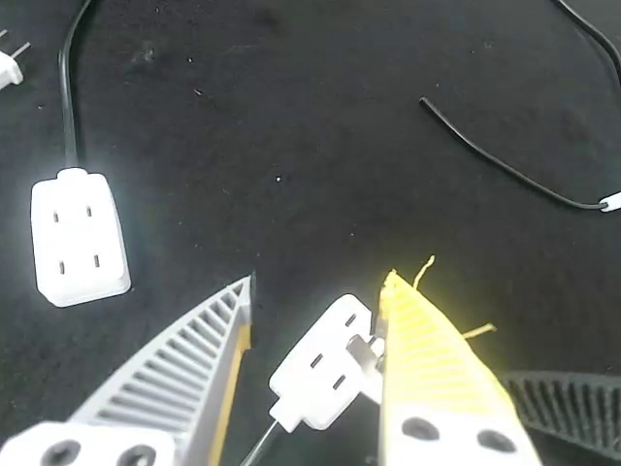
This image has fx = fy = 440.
### i need the depth for the spot at pixel (375,67)
Answer in a sentence.
Looking through the camera, the spot at pixel (375,67) is about 284 mm away.

### Estimate the true distance between the spot at pixel (247,306) and the spot at pixel (240,33). Answer in a sentence.
The vector from the spot at pixel (247,306) to the spot at pixel (240,33) has a length of 216 mm.

### If you stretched a string from the spot at pixel (605,310) straight to the spot at pixel (594,200), how long would it be? Answer in a sentence.
In the real scene, the spot at pixel (605,310) and the spot at pixel (594,200) are separated by 66 mm, point to point.

### Check which of the spot at pixel (247,306) and the spot at pixel (594,200) is farther from the camera. Answer in a sentence.
Of the spot at pixel (247,306) and the spot at pixel (594,200), the more remote from the camera is the spot at pixel (594,200).

### closer to camera: the spot at pixel (273,83) or the spot at pixel (46,134)? Answer in a sentence.
The nearer to the camera, of the spot at pixel (273,83) and the spot at pixel (46,134), is the spot at pixel (46,134).

### Between the spot at pixel (375,67) and the spot at pixel (46,134), how far is it? Answer in a sentence.
The estimated distance from the spot at pixel (375,67) to the spot at pixel (46,134) is 193 mm.

### what is distance of the spot at pixel (240,33) to the camera
Answer in a sentence.
Along the camera's viewing axis, the spot at pixel (240,33) is 273 mm out.

### distance camera the spot at pixel (605,310)
Answer in a sentence.
The distance between the lens and the spot at pixel (605,310) is 238 mm.

